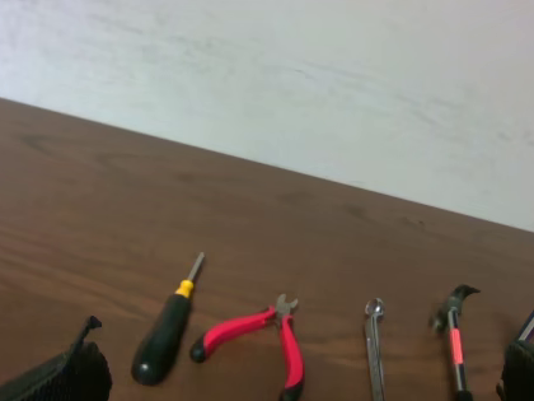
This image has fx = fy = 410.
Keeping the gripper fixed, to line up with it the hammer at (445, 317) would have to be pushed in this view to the left.
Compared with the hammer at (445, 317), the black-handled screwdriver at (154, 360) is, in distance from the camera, closer.
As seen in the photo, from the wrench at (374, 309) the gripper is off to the left.
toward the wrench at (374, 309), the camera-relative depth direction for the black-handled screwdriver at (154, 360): farther
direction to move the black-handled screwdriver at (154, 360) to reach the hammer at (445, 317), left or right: right
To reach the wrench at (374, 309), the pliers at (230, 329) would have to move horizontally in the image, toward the right.
